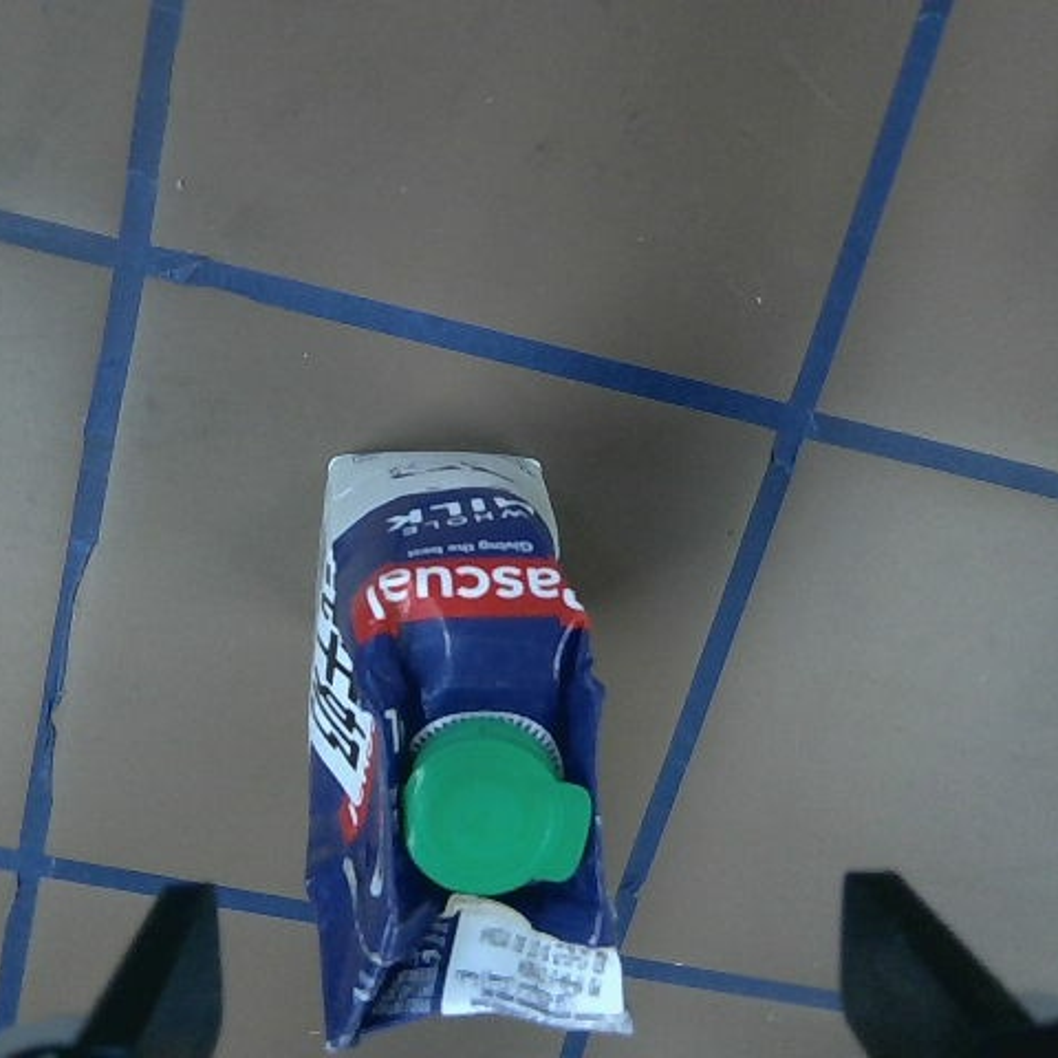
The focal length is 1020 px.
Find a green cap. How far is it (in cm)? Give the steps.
Location: (494, 825)
Opposite edges: (404, 805), (589, 805)
Size in the image = 589 − 404 = 185 px
Actual size ≈ 3.4 cm
Distance = focal length × actual size ÷ size in the image = 1020 × 3.4 ÷ 185 = 18.7 cm
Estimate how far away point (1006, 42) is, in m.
0.331
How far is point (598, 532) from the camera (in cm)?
37.3
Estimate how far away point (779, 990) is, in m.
0.440
